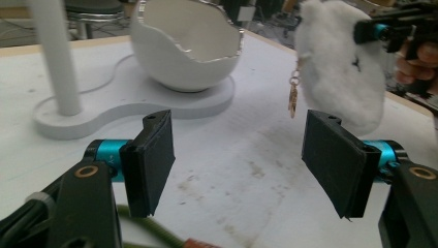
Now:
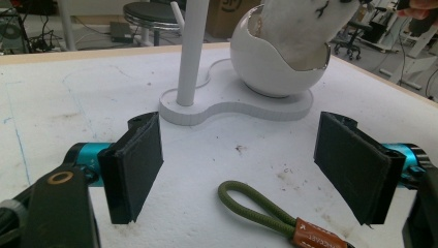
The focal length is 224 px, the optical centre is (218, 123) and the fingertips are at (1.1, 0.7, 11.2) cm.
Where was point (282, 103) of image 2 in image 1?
[198, 98]
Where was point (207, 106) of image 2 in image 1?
[98, 113]
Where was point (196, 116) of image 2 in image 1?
[82, 126]
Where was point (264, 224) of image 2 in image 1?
out of view
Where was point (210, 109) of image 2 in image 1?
[103, 115]
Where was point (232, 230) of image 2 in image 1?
out of view
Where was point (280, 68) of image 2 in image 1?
[183, 60]
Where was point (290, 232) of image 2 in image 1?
out of view
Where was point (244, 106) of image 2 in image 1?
[150, 107]
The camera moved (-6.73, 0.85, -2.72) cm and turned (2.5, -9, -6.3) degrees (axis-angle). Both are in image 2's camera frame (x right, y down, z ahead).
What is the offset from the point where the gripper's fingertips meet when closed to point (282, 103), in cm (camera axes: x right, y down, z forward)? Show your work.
Same point in image 1: (198, 98)
Lens distortion: small
With the camera's turn undone = (198, 98) rotated by (-2.5, 9, 6.3) degrees = (236, 108)
Disparity in x = 236 - 282 = -46 px
Pixels from centre = 236 - 218 = 18 px
Depth = (focal length · move right - pixels from centre · move ahead) / disparity = (224 · (-6.73) - 18 · (-2.72)) / (-46) = (-1507.52 - (-48.96)) / (-46) = -1458.56 / (-46) = 31.7 cm
Right of the camera = (x - centre x) · depth / focal length = (282 - 218) · 31.7 / 224 = 9.1 cm
Down from the camera = (y - centre y) · depth / focal length = (103 - 123) · 31.7 / 224 = -2.8 cm
From the fingertips = (right, down, depth) - fingertips = (9.1, -2.8, 31.7) - (1.1, 0.7, 11.2) = (8.0, -3.5, 20.5) cm
Between the fingers? no
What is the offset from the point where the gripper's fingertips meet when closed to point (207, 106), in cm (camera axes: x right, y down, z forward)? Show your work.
Same point in image 1: (98, 113)
Lens distortion: small
With the camera's turn undone = (98, 113) rotated by (-2.5, 9, 6.3) degrees = (141, 113)
Disparity in x = 141 - 207 = -66 px
Pixels from centre = 141 - 218 = -77 px
Depth = (focal length · move right - pixels from centre · move ahead) / disparity = (224 · (-6.73) - (-77) · (-2.72)) / (-66) = (-1507.52 - 209.44) / (-66) = -1716.96 / (-66) = 26.0 cm
Right of the camera = (x - centre x) · depth / focal length = (207 - 218) · 26.0 / 224 = -1.3 cm
Down from the camera = (y - centre y) · depth / focal length = (106 - 123) · 26.0 / 224 = -2.0 cm
From the fingertips = (right, down, depth) - fingertips = (-1.3, -2.0, 26.0) - (1.1, 0.7, 11.2) = (-2.4, -2.7, 14.8) cm
Between the fingers? no
